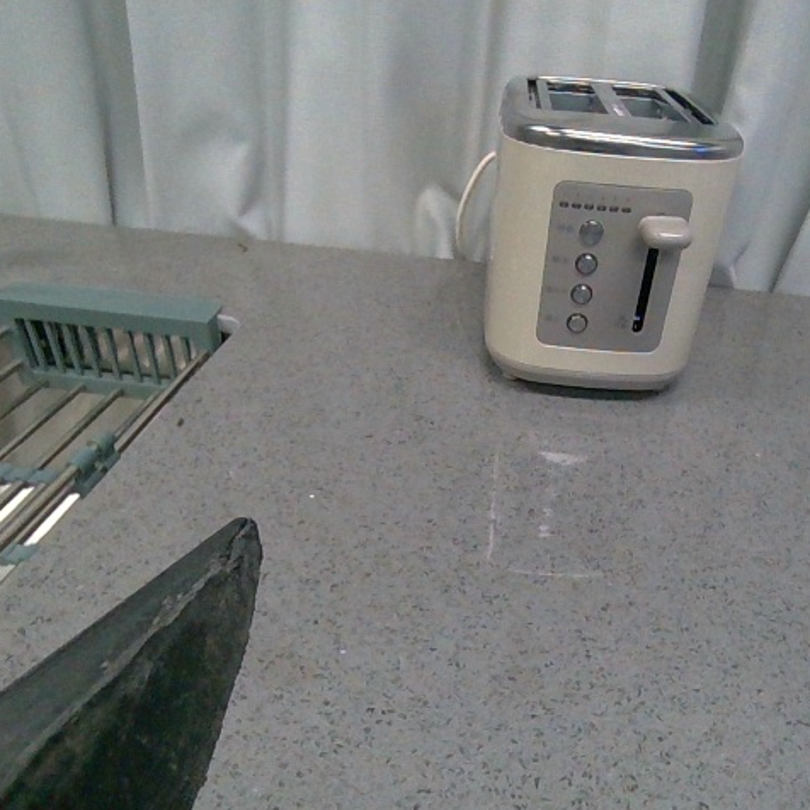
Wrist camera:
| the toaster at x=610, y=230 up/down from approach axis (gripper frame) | Down 4.2 cm. |
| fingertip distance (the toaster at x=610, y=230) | 35.3 cm. |
